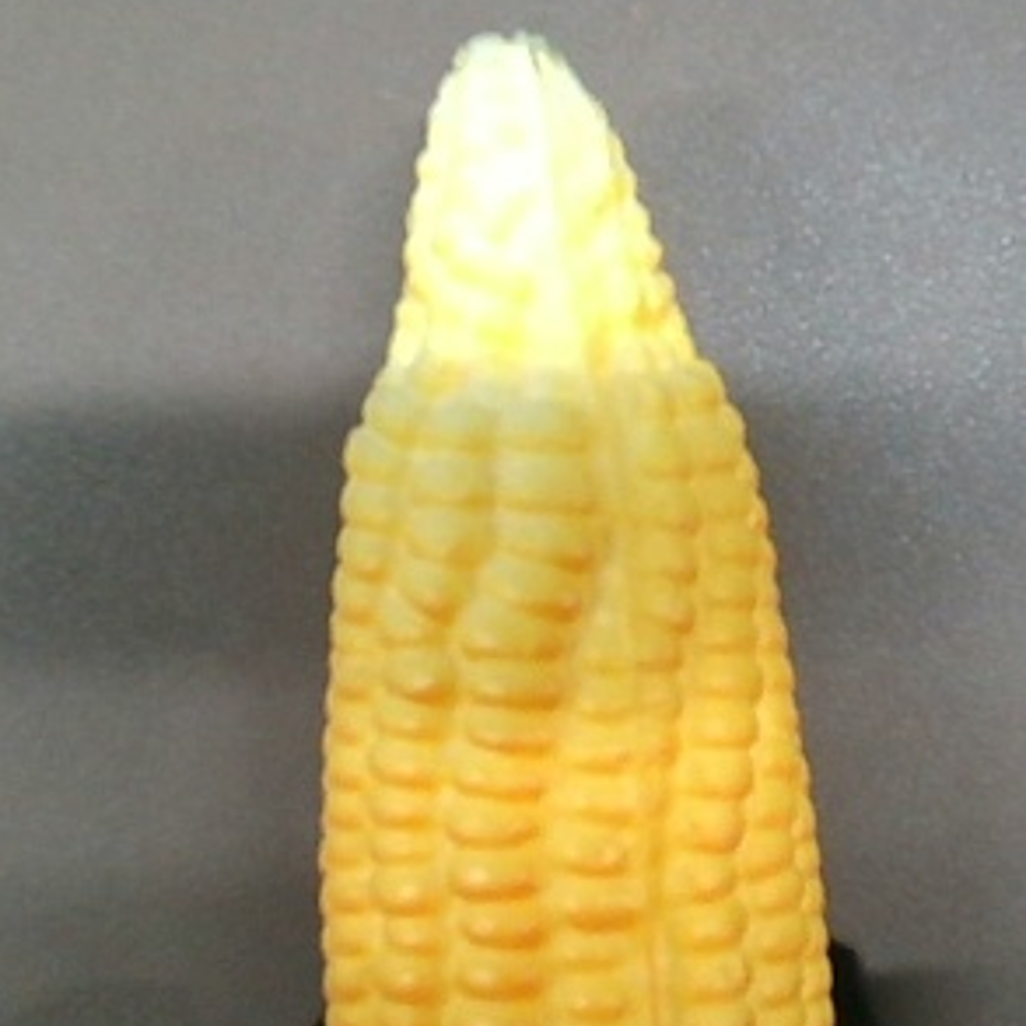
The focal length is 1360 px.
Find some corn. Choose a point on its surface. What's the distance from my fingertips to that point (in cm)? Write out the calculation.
Where the fingertips would meet: pixel (612, 1013), depth ≈ 16.4 cm
Corn: pixel (572, 901), depth ≈ 11.0 cm
Forward = object depth - fingertip depth = 11.0 - 16.4 = -5.4 cm
Right of the fingertips ≈ 0.0 cm
Down from the fingertips ≈ -2.9 cm
Distance = sqrt(forward^2 + right^2 + down^2) = sqrt((-5.4)^2 + 0.0^2 + (-2.9)^2) = 6.1 cm
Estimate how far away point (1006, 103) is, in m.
0.147
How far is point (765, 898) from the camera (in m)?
0.118
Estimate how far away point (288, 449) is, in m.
0.147
